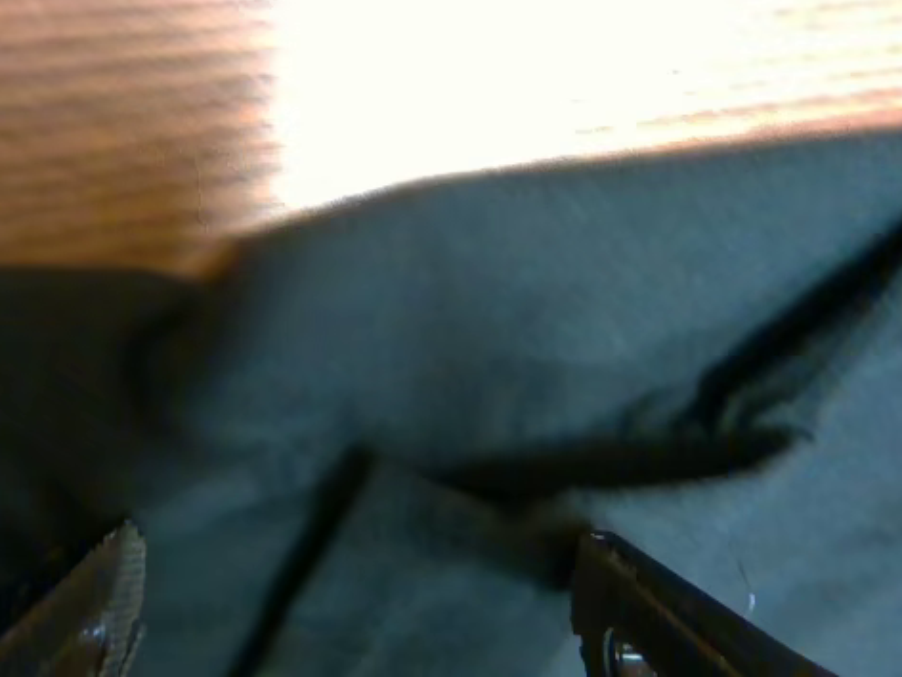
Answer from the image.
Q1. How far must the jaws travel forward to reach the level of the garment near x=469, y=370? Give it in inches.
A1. 1.5 inches

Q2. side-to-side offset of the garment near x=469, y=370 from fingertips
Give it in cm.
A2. 2.2 centimetres to the right

